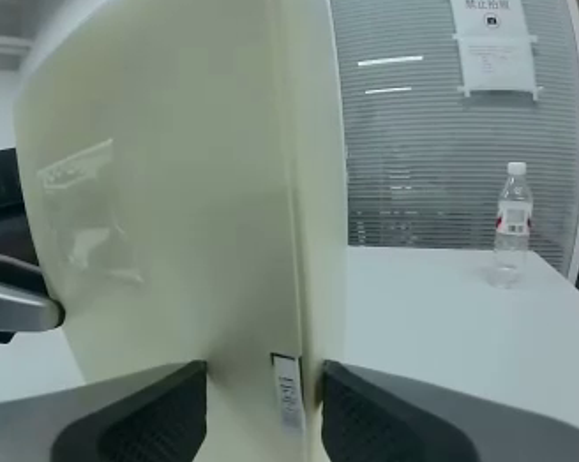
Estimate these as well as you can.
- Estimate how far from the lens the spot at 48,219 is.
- approximately 12.8 cm
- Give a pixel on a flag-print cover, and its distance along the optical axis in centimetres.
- I can't spot any flag-print cover.
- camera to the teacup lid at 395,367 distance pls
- This photo doesn't show any teacup lid.
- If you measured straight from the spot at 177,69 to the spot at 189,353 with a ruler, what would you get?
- approximately 11.1 cm
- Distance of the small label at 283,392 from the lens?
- approximately 9.3 cm
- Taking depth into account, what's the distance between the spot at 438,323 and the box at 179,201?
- approximately 41.1 cm
